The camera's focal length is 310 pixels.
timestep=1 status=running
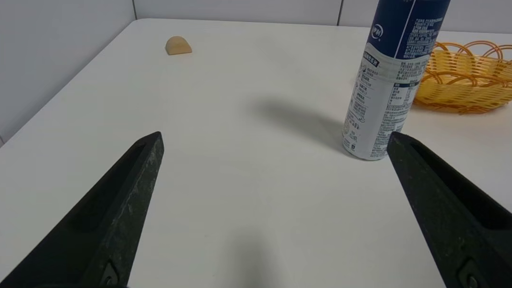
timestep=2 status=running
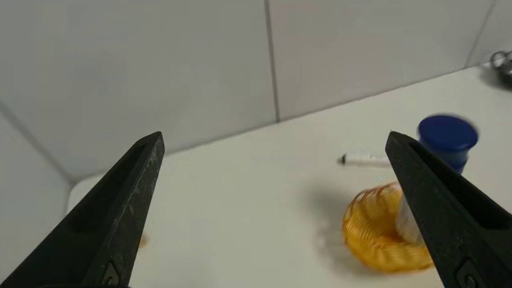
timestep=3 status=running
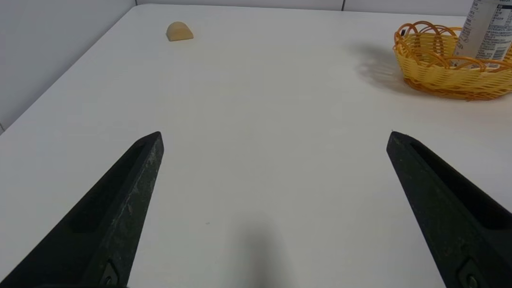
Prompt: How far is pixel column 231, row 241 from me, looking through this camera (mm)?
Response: 205 mm

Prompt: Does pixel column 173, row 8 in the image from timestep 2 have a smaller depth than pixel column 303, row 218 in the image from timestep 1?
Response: No

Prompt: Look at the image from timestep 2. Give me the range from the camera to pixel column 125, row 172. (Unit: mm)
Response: 96 mm

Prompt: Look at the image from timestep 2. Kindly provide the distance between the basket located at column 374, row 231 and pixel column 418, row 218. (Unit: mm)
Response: 332 mm

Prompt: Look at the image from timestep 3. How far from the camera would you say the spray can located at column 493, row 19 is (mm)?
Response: 321 mm

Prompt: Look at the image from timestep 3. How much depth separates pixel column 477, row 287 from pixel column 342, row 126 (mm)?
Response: 233 mm

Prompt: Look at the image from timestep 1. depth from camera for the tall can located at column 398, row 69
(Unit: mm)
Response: 234 mm

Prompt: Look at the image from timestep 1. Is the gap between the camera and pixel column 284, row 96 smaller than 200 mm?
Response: No

